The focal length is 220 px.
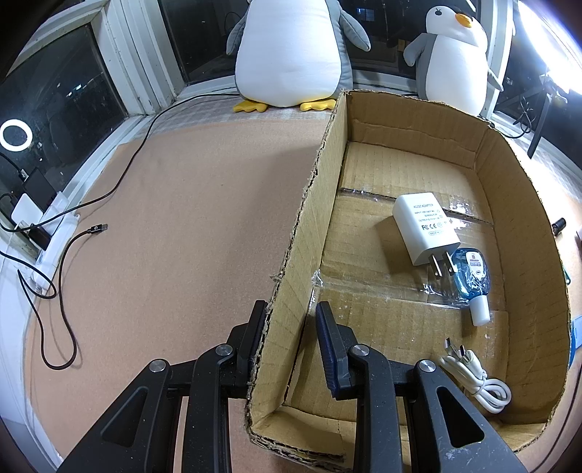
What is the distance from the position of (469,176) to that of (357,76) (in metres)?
0.289

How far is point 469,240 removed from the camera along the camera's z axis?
0.141 m

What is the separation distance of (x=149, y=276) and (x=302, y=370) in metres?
0.145

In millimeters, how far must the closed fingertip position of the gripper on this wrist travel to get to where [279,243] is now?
52

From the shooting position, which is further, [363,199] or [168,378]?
[363,199]

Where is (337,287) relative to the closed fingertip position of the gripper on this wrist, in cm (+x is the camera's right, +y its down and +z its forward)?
(2.8, -0.9, 0.8)

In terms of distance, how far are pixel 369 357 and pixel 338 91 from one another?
13.16 inches

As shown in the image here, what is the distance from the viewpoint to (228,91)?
0.358 meters

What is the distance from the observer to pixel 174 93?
377mm

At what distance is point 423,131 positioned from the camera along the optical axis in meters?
0.179

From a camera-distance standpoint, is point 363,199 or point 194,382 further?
point 363,199

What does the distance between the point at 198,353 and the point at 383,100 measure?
0.265 metres

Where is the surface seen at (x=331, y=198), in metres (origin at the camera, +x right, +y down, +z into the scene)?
(0.029, -0.037, 0.164)

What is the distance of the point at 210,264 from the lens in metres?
0.162

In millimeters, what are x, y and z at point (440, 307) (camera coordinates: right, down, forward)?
(97, 40, 120)

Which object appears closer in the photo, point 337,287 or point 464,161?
point 337,287

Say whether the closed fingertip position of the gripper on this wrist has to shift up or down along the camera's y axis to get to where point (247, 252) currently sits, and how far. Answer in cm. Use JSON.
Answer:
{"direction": "up", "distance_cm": 3.1}

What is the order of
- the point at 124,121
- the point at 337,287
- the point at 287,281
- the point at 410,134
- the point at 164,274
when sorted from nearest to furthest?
the point at 287,281 → the point at 337,287 → the point at 164,274 → the point at 410,134 → the point at 124,121

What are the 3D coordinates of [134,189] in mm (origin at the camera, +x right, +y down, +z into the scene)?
(-208, -77, 231)

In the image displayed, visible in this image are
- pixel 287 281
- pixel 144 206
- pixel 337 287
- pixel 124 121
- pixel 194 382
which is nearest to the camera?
pixel 194 382

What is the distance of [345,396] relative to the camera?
0.066 m

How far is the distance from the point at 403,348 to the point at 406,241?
2.75 inches

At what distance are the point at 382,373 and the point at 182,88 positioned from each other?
2.006 ft

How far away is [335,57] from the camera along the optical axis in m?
0.220

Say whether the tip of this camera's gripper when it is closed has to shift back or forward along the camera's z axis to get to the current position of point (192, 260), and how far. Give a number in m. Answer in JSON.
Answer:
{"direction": "forward", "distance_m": 0.035}

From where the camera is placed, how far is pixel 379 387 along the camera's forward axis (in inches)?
2.32

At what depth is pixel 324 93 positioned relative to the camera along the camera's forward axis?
0.262m
